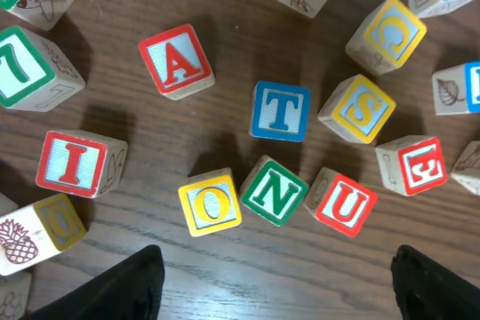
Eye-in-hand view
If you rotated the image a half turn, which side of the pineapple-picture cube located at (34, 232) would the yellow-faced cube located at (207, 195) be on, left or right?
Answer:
left
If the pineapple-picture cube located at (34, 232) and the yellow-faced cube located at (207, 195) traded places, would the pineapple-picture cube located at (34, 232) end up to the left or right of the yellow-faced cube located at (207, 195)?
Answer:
right
